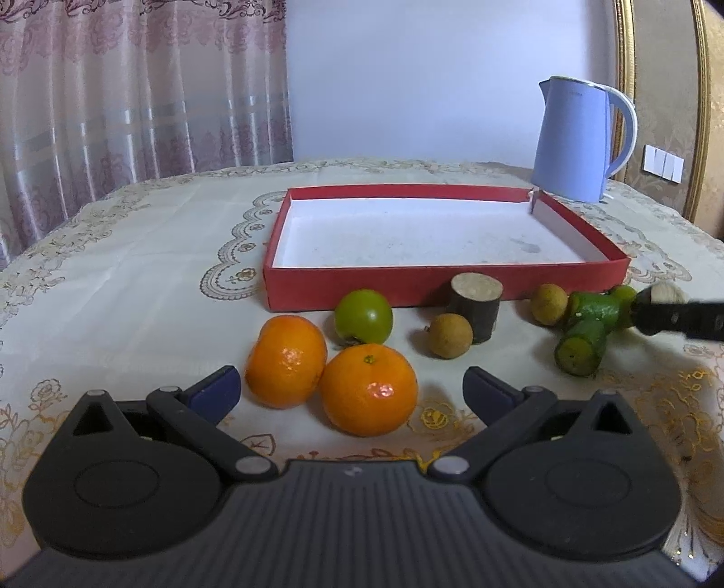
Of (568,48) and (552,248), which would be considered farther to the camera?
(568,48)

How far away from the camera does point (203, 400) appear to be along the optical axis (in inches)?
4.05

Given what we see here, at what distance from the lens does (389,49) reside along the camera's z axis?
995 mm

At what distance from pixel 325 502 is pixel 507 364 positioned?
16.4cm

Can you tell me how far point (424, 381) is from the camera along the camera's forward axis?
174mm

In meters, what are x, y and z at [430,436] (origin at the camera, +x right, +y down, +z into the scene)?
(0.036, 0.069, 0.143)

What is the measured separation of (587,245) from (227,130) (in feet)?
3.72

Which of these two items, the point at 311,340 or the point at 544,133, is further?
the point at 544,133

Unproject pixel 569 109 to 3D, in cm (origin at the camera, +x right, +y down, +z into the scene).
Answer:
(38.3, -31.3, 44.4)

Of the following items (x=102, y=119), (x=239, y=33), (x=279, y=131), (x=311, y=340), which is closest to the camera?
(x=311, y=340)

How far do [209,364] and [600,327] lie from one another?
236mm

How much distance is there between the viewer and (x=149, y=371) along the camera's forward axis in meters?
0.17

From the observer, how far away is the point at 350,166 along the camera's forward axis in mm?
596

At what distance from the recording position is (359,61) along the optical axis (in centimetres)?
105.3

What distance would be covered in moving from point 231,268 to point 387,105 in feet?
3.56

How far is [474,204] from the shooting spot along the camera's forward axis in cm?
38.2

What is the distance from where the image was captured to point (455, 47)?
916 mm

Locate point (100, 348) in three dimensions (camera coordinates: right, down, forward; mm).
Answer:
(-178, 43, 186)

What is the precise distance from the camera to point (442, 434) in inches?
5.61

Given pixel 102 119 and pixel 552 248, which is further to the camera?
pixel 102 119

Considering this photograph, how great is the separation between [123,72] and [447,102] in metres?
1.04

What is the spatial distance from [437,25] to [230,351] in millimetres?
1237

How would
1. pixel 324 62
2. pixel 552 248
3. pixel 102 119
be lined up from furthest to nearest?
1. pixel 324 62
2. pixel 102 119
3. pixel 552 248
